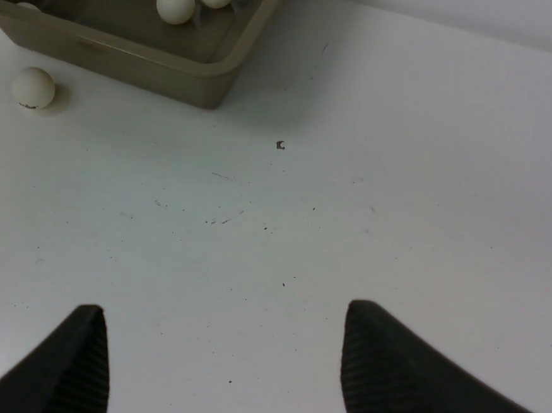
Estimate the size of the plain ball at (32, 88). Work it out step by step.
Real size ~ 3.9 cm
Edges: (11, 88), (54, 88)
Size in pixels = 54 - 11 = 43 px
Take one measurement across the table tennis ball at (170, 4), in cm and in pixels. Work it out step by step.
Real size ~ 3.9 cm
Edges: (156, 4), (194, 4)
Size in pixels = 194 - 156 = 38 px
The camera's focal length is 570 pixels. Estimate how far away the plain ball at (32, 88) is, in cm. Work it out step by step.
Depth = focal length * real size / size in pixels = 570 * 3.9 / 43 = 51.7 cm
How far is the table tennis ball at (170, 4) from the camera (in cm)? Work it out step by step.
Depth = focal length * real size / size in pixels = 570 * 3.9 / 38 = 58.5 cm
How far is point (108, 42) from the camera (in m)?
0.48
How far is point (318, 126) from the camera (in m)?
0.54
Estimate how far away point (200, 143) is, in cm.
53.8
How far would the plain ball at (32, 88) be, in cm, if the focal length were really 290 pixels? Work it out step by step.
Depth = focal length * real size / size in pixels = 290 * 3.9 / 43 = 26.3 cm
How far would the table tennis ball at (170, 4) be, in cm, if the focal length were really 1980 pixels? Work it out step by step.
Depth = focal length * real size / size in pixels = 1980 * 3.9 / 38 = 203.2 cm
